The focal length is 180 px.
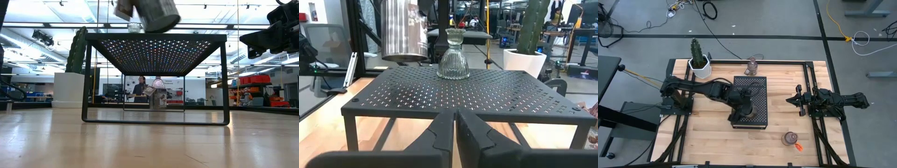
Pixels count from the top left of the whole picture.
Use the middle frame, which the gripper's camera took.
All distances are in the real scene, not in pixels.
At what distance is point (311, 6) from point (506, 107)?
6.192m

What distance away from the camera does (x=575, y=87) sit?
11.179ft

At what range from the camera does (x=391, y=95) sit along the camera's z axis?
0.869ft

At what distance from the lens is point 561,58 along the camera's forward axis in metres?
4.698

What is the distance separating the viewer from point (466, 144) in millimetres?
88

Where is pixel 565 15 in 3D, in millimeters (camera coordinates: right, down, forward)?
(2547, -1485, 4040)

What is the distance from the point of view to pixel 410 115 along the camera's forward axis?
226 millimetres

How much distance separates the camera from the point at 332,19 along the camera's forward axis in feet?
16.188

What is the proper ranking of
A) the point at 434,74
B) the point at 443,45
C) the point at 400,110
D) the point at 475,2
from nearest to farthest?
the point at 400,110 < the point at 434,74 < the point at 443,45 < the point at 475,2

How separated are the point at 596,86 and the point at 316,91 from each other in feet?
14.688

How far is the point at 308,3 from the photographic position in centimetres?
458.4

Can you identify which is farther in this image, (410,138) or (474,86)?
(410,138)

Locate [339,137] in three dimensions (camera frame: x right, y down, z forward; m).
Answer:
(-0.237, 0.115, 0.377)

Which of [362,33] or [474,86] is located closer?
[474,86]

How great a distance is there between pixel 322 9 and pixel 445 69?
596.9 centimetres

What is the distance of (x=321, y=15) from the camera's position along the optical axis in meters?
4.783

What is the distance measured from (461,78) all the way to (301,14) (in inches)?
239.74

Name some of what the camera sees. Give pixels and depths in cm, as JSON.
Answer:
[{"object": "silvery candle stick holder", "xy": [454, 65], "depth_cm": 34.8}]
